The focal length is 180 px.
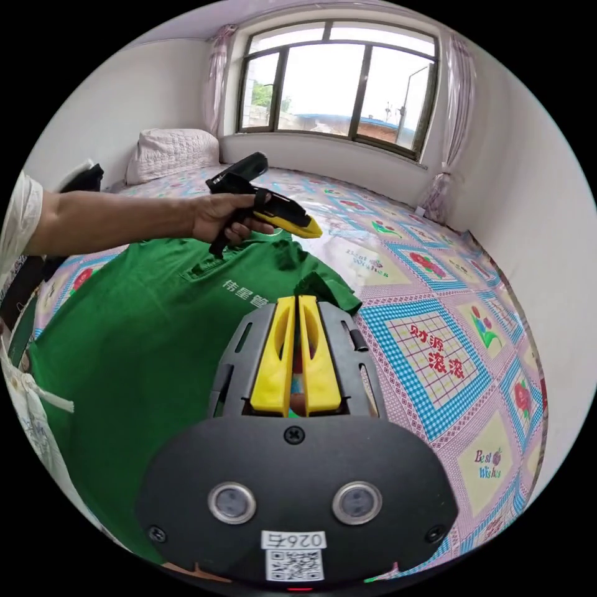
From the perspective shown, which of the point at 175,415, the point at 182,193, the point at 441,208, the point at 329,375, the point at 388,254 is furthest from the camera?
the point at 441,208

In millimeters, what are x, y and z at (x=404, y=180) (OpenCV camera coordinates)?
(842, -977, 1053)

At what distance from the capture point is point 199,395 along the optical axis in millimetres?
181

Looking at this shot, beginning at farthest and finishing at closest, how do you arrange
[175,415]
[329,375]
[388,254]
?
1. [388,254]
2. [175,415]
3. [329,375]

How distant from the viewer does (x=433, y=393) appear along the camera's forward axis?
0.681 ft

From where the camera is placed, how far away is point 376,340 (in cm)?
27.0

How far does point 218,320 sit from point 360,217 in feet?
2.29

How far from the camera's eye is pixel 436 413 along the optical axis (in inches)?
7.27

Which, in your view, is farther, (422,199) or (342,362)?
(422,199)

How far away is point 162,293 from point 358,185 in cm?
161.6

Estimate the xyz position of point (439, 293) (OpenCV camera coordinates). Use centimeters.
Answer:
(38.2, -2.6, 38.8)

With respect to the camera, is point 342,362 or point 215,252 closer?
point 342,362

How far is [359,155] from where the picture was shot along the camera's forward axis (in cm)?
109.9

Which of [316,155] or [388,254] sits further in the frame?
[316,155]

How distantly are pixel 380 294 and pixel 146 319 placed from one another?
450 millimetres

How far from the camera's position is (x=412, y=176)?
3.273ft

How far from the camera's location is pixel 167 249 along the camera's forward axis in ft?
1.19

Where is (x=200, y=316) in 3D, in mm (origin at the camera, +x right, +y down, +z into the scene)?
(-160, 23, 257)

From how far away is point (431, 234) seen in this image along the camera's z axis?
2.531 feet

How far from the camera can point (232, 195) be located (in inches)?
7.83

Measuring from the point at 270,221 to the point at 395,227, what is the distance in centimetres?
70.6

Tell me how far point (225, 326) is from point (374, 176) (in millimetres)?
1593

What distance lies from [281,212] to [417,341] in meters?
0.31
